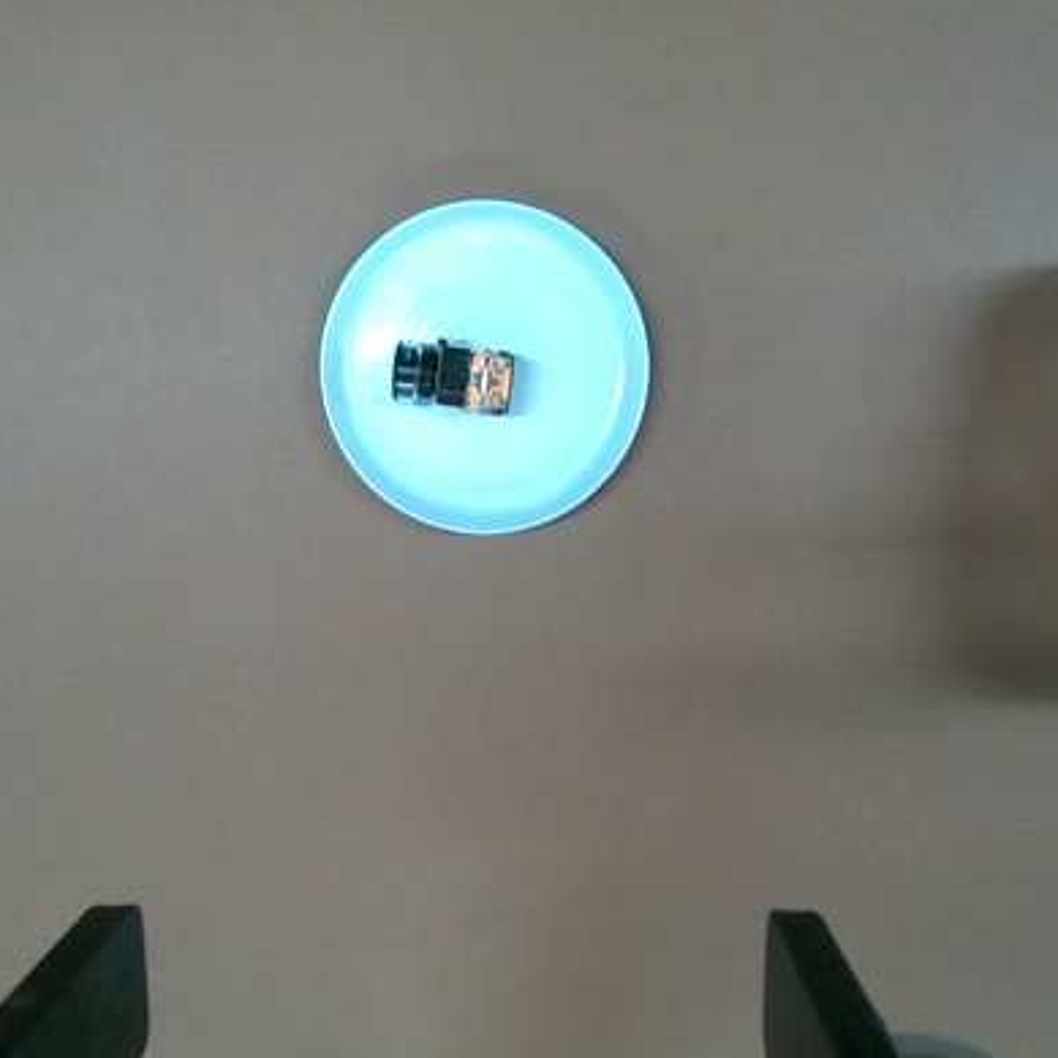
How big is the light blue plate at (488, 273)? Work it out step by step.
Physical span ≈ 18.6 cm
Edge pixels: (485, 202), (485, 534)
Apparent span = 534 − 202 = 332 px
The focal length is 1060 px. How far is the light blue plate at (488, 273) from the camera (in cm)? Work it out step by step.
Depth = focal length × physical span ÷ apparent span = 1060 × 18.6 ÷ 332 = 59.4 cm
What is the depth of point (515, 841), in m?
0.66
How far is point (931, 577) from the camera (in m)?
0.62
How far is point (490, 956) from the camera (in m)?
0.67
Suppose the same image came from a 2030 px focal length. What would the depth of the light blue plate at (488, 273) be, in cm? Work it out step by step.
Depth = focal length × physical span ÷ apparent span = 2030 × 18.6 ÷ 332 = 113.7 cm
